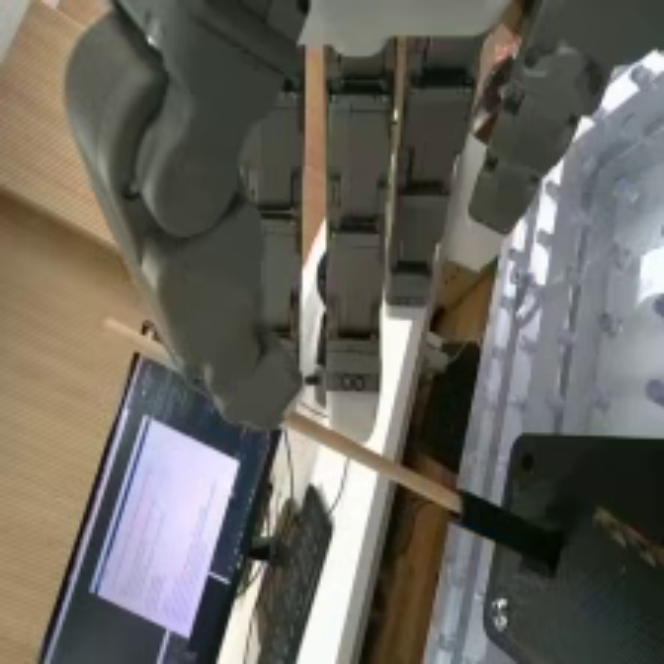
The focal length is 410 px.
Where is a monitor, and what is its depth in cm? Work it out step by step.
Pixel: (170, 523)
Endpoints: (86, 508), (244, 558)
Apparent span = √((244 - 86)² + (558 - 508)²) = 166 px
Physical span ≈ 32.2 cm
Distance from the camera = focal length × physical span / apparent span = 410 × 32.2 / 166 = 79.5 cm
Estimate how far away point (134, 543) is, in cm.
79.7
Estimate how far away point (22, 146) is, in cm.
216.3
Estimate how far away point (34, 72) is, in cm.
222.2
